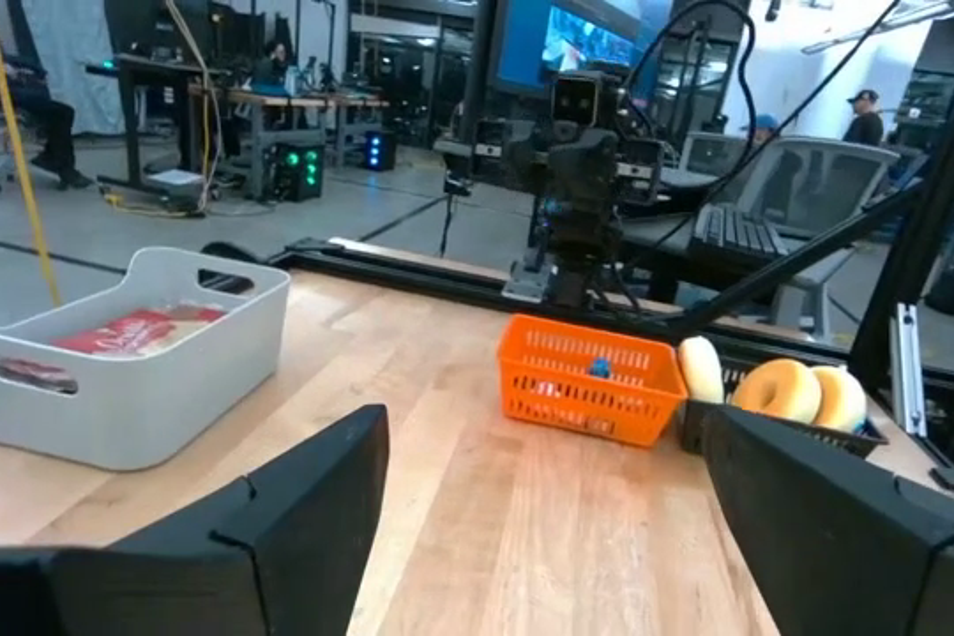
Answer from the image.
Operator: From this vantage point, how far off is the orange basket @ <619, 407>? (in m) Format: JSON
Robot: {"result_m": 0.454}
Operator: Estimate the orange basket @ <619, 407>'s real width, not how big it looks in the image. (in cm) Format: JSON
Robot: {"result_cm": 14.5}
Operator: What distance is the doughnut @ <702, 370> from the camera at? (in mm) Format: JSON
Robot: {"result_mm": 462}
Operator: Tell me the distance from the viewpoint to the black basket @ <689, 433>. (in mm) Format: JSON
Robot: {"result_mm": 466}
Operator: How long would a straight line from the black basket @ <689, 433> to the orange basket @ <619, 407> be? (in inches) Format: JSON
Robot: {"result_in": 2.6}
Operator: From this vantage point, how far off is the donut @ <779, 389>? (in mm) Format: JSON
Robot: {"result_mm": 475}
